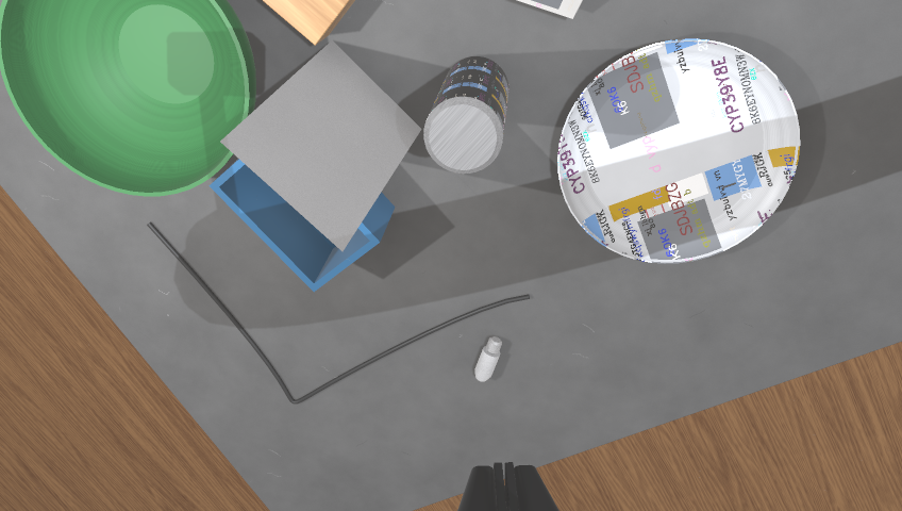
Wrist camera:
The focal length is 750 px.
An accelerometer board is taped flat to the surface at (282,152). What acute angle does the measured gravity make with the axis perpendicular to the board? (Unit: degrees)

78

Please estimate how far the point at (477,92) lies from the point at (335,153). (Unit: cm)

11.1

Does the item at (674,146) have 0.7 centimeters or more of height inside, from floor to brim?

yes

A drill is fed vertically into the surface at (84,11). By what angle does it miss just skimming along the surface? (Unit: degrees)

52

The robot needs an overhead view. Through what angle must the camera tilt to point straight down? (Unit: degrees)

27

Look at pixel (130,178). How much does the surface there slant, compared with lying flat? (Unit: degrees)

79

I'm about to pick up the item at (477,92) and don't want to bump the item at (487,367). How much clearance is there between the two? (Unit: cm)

21.0

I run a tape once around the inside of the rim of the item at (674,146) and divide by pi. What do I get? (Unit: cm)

18.6

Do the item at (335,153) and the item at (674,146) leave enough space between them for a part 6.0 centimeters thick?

yes

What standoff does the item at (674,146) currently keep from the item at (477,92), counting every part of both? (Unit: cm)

4.9

